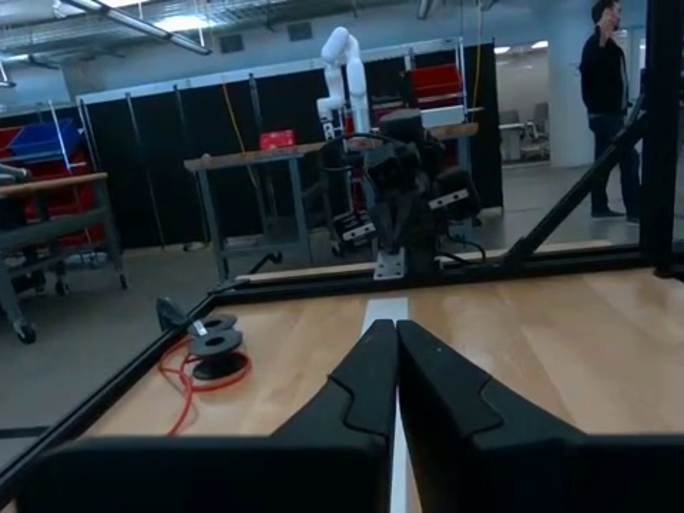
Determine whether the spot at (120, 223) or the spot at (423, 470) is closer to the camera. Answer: That would be the spot at (423, 470).
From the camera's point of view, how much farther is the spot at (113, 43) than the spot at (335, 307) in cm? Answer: It's 350.2 cm deeper.
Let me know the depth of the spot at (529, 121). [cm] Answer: Around 424.8 cm.
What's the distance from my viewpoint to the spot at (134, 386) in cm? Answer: 56.6 cm or so.
